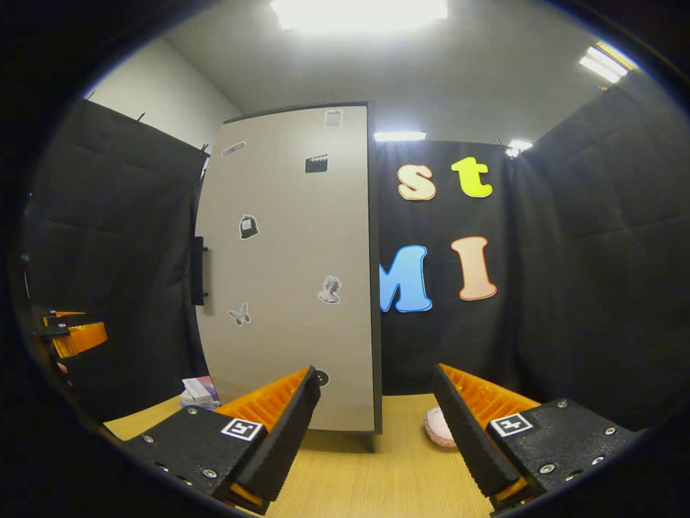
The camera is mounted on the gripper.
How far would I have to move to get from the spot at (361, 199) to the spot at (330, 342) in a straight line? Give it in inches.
10.8
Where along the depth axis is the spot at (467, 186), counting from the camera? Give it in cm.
101.6
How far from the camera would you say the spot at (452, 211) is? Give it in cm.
99.3
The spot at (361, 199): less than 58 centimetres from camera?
yep
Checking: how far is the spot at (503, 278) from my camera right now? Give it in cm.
85.8
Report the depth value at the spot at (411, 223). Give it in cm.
101.1
